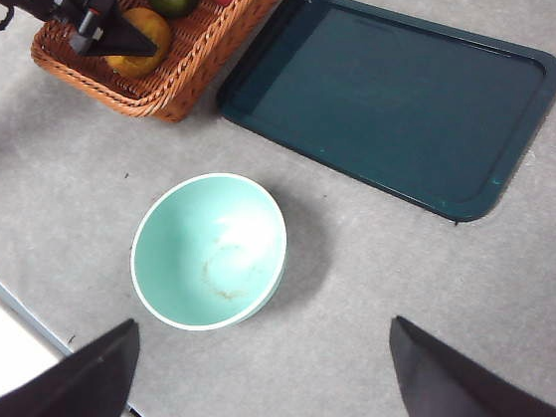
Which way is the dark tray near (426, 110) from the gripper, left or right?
Right, as far as I can tell.
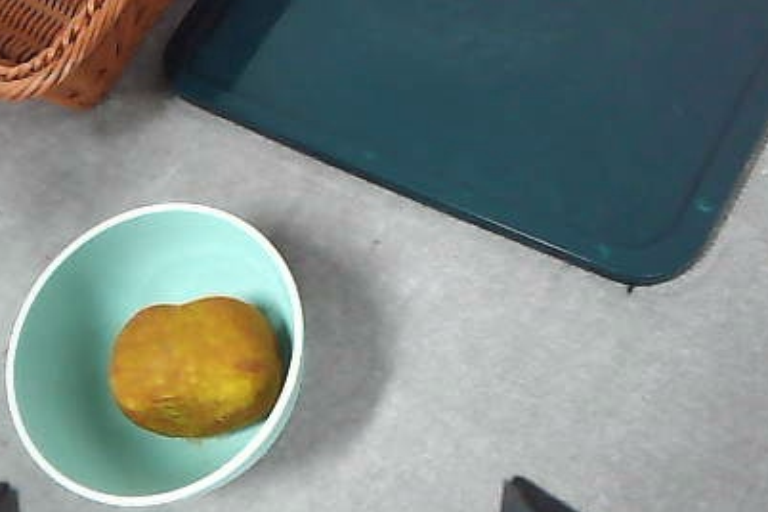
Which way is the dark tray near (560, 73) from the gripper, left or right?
Right, as far as I can tell.
